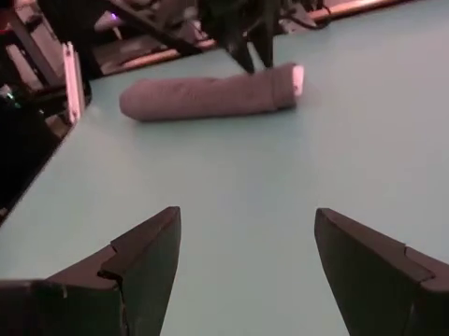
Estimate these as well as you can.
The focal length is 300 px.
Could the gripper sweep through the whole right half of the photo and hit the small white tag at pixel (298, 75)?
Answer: Yes.
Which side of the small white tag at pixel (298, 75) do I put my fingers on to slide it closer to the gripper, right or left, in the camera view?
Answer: Right.
